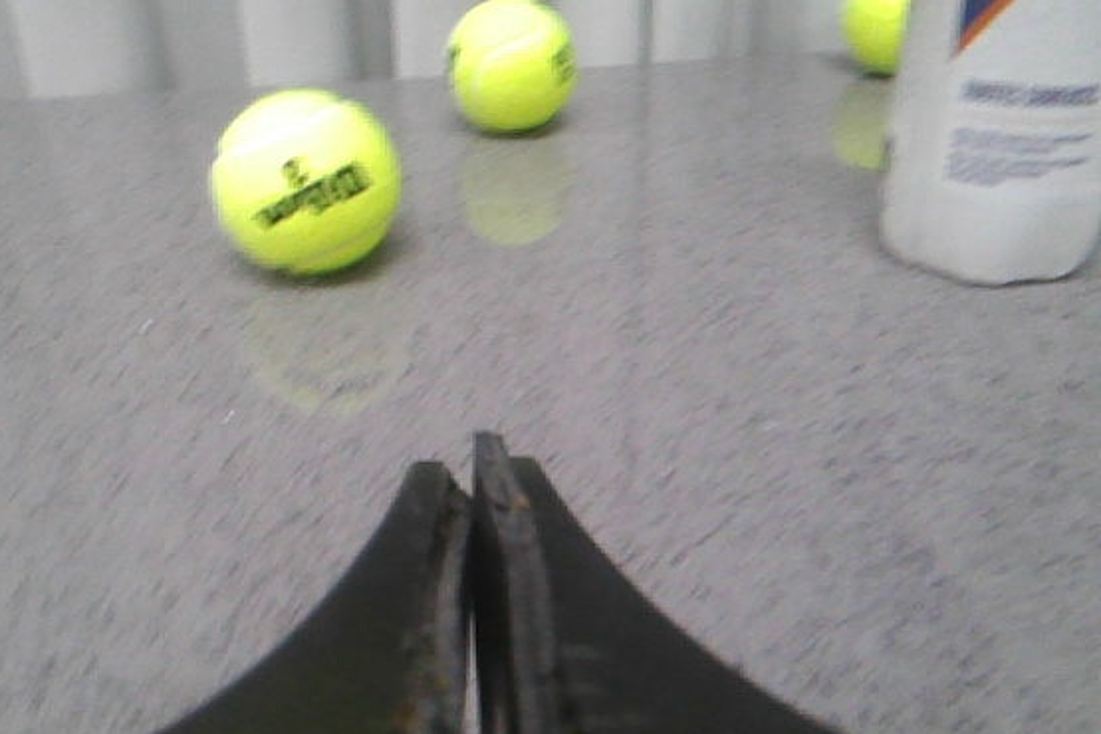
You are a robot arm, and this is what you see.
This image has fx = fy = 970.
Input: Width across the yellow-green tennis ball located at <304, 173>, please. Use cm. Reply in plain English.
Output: The yellow-green tennis ball located at <304, 173> measures 7.1 cm across.
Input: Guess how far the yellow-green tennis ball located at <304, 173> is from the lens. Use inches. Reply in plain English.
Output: From where the picture was taken, the yellow-green tennis ball located at <304, 173> is about 13.9 in away.
